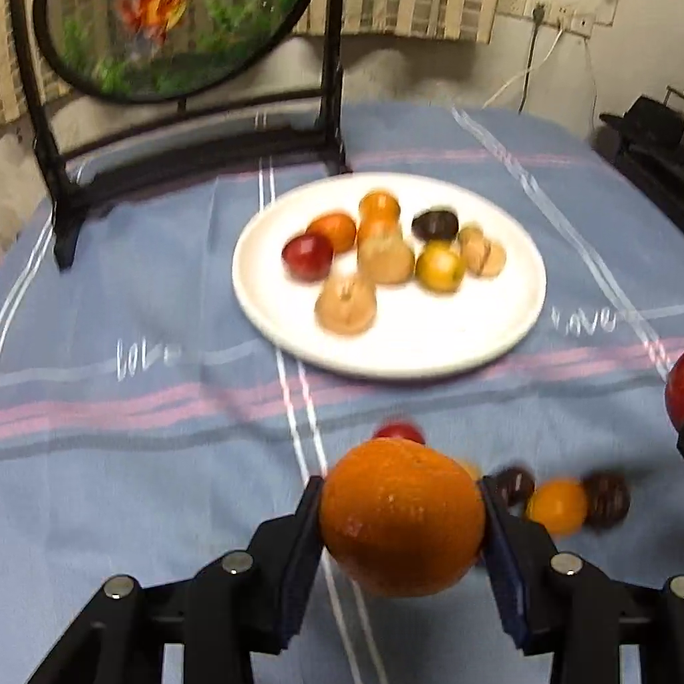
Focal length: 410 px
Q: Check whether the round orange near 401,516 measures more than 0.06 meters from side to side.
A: No.
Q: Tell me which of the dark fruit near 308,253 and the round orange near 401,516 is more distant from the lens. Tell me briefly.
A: I think the dark fruit.
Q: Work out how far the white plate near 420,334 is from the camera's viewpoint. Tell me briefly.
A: About 0.302 meters.
